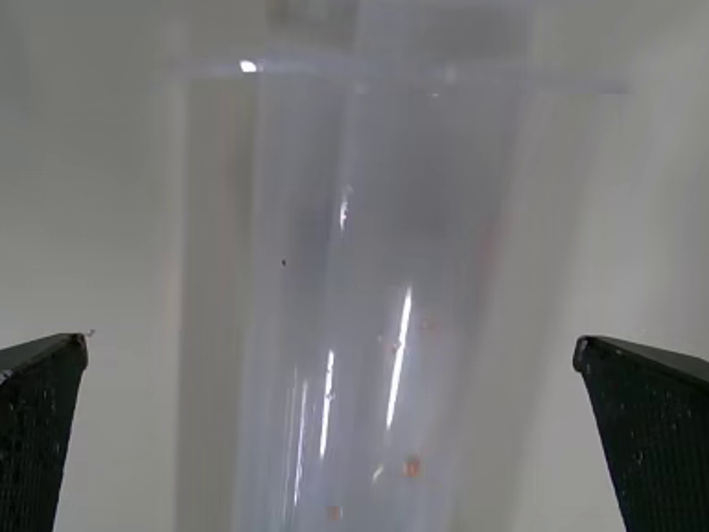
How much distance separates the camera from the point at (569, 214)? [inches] ~5.2 inches
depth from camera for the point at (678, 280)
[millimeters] ~140 millimeters
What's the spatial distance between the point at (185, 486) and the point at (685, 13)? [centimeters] ~12.4 centimeters
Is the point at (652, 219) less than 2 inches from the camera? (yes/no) no
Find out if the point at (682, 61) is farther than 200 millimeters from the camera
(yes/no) no
